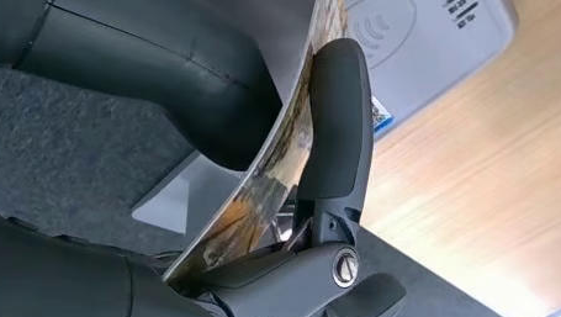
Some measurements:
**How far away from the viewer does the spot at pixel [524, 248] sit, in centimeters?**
39.7 centimeters

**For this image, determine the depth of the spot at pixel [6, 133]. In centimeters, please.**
111.1 centimeters

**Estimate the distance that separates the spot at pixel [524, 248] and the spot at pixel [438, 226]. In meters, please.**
0.111 meters

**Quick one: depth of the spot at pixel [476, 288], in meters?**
0.428 meters

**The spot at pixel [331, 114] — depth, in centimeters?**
13.4 centimeters

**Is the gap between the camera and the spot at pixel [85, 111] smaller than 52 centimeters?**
Nope

